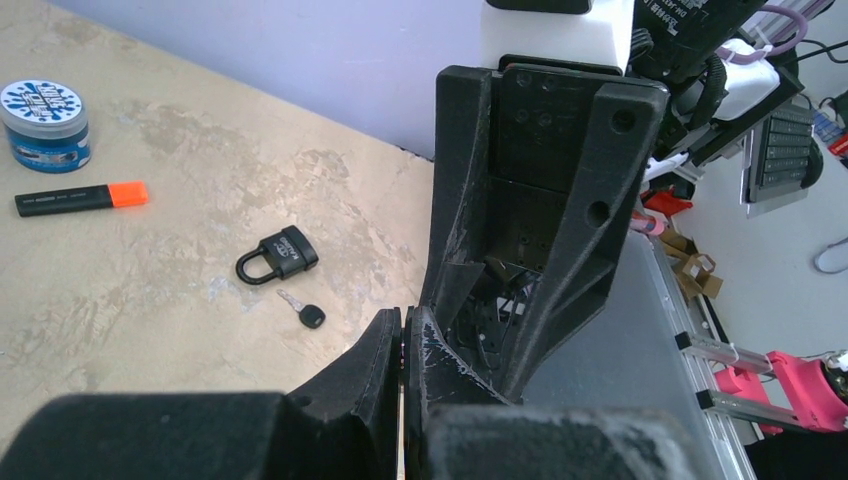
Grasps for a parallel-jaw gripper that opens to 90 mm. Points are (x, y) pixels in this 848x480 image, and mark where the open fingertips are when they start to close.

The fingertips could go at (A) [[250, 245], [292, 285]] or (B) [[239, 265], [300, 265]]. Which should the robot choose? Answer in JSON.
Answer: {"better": "A", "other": "too_narrow"}

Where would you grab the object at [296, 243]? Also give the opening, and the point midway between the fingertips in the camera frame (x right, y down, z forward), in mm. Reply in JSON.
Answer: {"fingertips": [[254, 239], [290, 287]], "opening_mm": 73, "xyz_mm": [-186, 23, 505]}

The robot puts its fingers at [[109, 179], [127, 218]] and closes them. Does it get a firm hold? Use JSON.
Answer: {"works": true}

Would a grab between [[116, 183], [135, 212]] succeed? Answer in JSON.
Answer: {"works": true}

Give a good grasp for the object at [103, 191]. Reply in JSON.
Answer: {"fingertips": [[76, 184], [95, 220]]}

